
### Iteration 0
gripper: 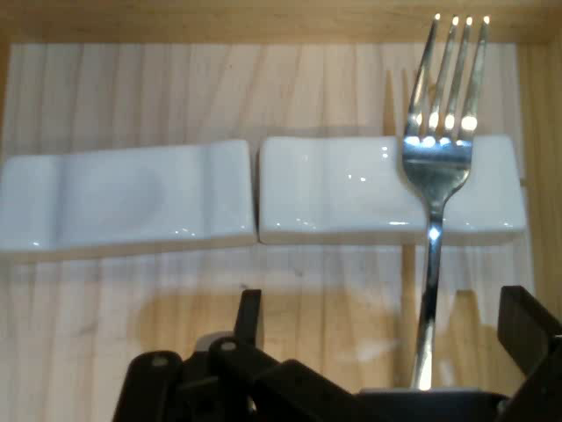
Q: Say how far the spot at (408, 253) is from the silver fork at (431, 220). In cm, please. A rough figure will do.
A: around 2 centimeters
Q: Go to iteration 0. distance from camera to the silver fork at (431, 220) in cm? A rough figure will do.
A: around 21 centimeters

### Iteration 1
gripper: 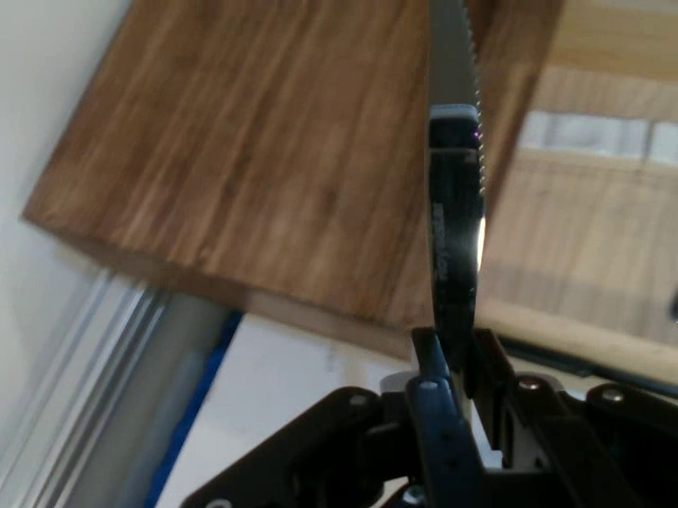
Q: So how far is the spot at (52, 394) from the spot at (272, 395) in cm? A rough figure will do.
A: around 23 centimeters
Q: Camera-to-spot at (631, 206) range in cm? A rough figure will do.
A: around 55 centimeters
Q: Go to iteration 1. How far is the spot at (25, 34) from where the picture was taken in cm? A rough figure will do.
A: around 54 centimeters
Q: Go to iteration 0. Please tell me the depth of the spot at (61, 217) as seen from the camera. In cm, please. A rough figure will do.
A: around 22 centimeters
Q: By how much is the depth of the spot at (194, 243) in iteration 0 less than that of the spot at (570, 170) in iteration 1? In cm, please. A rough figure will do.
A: 36 centimeters
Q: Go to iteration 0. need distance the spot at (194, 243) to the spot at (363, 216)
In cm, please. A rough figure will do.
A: around 7 centimeters
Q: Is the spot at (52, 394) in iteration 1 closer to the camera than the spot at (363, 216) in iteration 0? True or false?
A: false
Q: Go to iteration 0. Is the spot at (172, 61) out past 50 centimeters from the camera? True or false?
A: false
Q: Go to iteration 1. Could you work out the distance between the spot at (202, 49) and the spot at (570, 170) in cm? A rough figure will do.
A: around 35 centimeters
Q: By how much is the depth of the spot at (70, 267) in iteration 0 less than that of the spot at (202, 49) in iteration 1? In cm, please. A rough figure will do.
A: 36 centimeters
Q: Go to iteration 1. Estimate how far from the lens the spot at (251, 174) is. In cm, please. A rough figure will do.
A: around 53 centimeters
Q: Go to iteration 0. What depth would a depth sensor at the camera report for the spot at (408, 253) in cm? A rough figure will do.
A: around 23 centimeters
